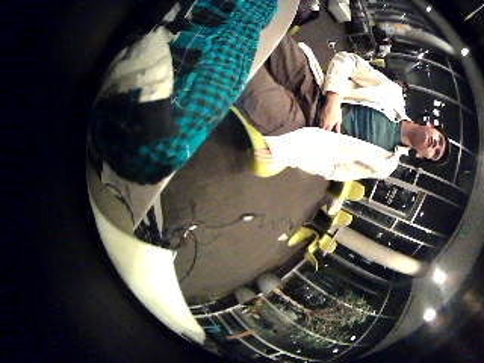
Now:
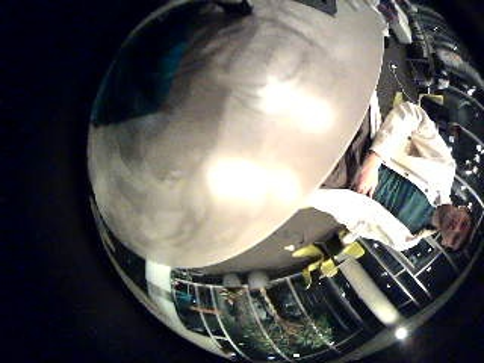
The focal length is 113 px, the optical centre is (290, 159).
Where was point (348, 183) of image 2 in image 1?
[307, 121]
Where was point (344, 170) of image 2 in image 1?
[299, 109]
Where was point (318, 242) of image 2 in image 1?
[307, 223]
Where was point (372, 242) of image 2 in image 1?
[356, 206]
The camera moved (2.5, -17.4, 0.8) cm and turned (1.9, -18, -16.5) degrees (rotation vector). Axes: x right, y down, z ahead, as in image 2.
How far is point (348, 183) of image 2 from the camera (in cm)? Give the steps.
In image 1: (307, 121)
Lens distortion: too large to triangulate
Estimated depth ~ 38.1 cm
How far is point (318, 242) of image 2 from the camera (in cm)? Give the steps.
In image 1: (307, 223)
Lens distortion: too large to triangulate
Estimated depth ~ 212.2 cm
